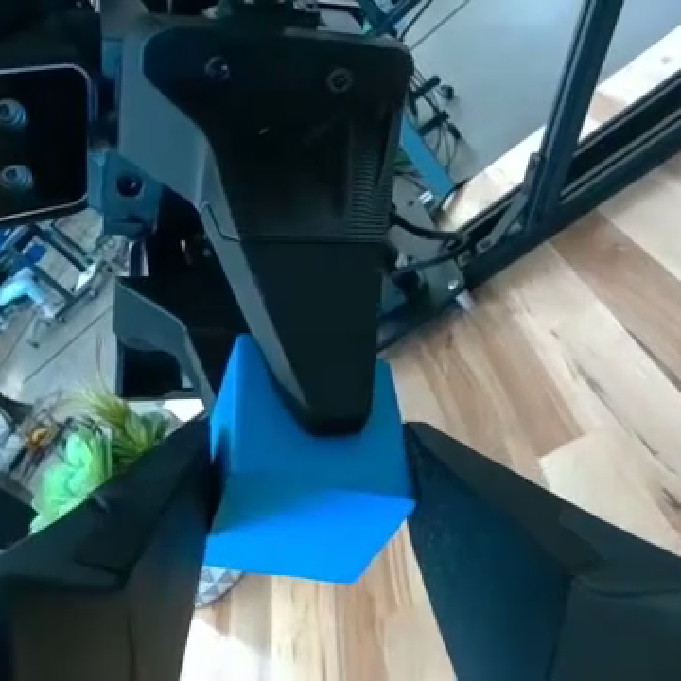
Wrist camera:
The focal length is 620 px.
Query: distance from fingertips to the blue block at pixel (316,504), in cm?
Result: 1.7 centimeters in a straight line.
